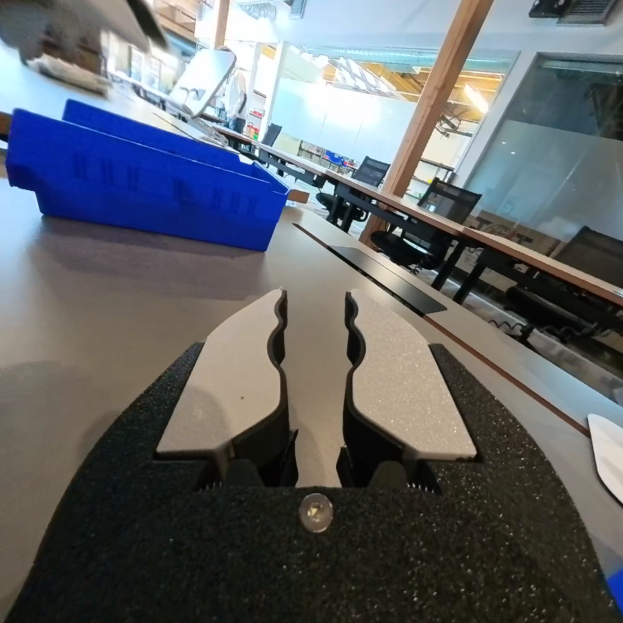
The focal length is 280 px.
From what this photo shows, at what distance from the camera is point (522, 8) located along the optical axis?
113.88 inches

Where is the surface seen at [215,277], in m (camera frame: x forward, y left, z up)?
(0.332, 0.111, 0.039)

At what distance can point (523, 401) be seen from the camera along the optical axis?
32.9 cm

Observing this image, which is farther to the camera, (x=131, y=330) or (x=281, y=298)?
(x=131, y=330)

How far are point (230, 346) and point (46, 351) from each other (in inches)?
6.68

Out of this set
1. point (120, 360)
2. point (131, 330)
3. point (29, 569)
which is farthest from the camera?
point (131, 330)

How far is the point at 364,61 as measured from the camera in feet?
14.715

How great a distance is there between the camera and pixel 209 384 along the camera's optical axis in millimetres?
77

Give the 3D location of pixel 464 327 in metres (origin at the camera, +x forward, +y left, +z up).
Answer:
(0.466, -0.253, -0.027)

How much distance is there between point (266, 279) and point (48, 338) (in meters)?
0.225

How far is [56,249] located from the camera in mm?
279

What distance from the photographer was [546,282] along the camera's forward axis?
1394 millimetres

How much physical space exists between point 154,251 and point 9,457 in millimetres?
252

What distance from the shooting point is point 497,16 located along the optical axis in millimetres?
3052

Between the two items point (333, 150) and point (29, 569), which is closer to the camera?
point (29, 569)

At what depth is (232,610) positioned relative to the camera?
0.124 feet

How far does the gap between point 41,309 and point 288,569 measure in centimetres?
25.9

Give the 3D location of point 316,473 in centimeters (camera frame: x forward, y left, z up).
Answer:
(17.2, -0.3, -9.9)

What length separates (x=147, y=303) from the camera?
0.835 ft

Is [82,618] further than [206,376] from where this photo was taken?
No

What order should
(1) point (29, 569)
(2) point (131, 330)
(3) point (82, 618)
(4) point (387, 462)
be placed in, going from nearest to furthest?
(3) point (82, 618)
(4) point (387, 462)
(1) point (29, 569)
(2) point (131, 330)

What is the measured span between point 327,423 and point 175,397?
15.3 centimetres
